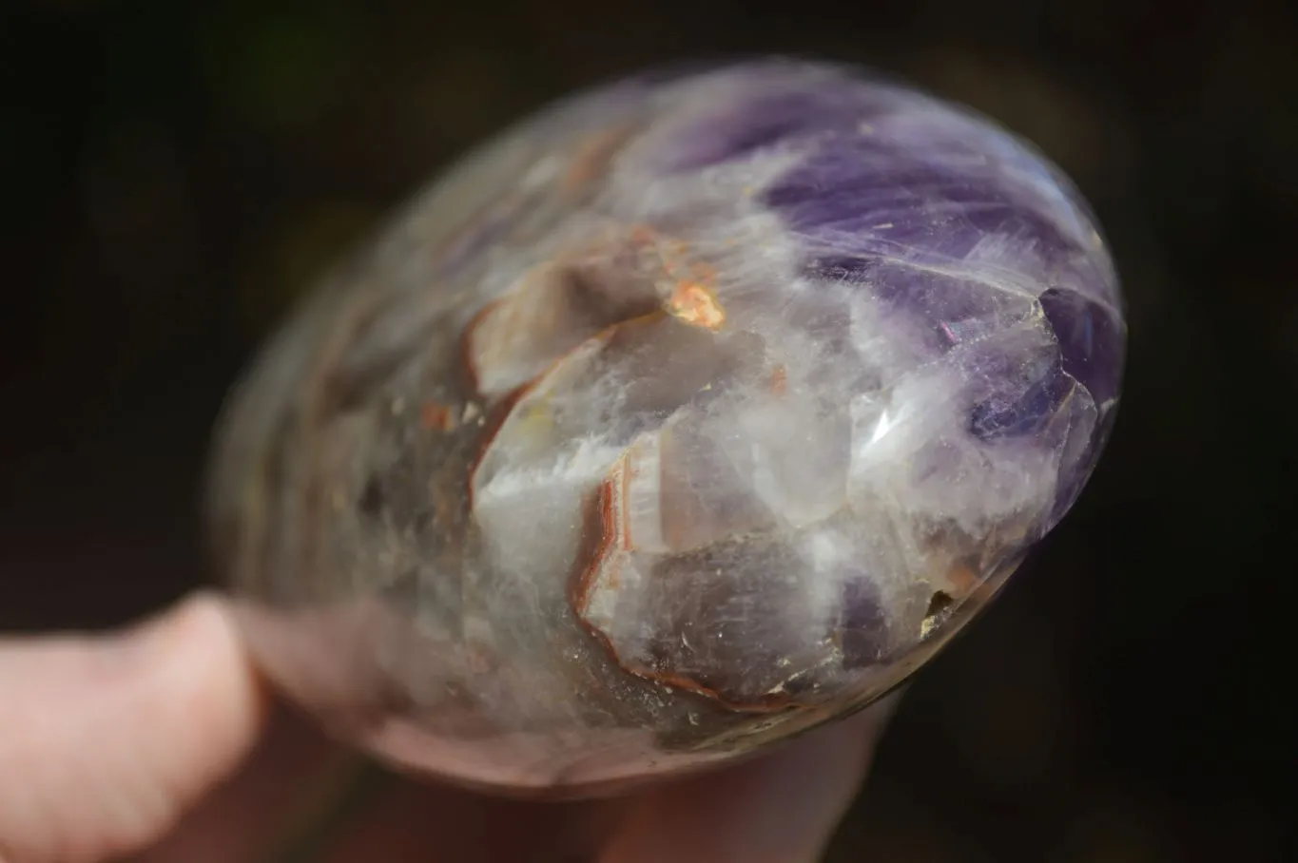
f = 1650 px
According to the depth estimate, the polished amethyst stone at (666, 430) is 4.2 inches from the camera.
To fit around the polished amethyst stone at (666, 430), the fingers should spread 1.8 inches.
